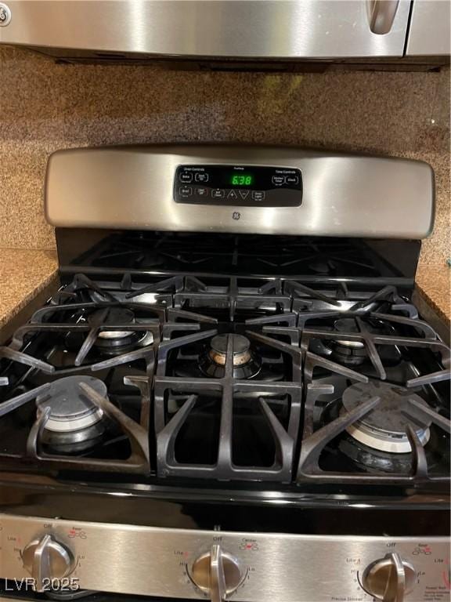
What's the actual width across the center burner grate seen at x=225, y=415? Around 0.201m
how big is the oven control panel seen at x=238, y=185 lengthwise Around 0.218m
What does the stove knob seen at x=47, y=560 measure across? Around 0.061m
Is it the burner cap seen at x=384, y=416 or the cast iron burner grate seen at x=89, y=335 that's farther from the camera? The cast iron burner grate
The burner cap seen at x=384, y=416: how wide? Around 0.119m
